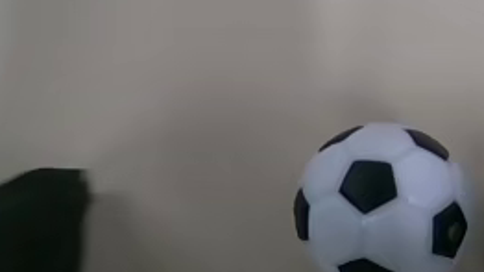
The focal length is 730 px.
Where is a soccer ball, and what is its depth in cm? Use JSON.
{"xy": [383, 202], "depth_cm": 9.0}
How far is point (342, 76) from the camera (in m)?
0.119
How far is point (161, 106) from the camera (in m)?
0.117
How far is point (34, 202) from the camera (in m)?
0.083
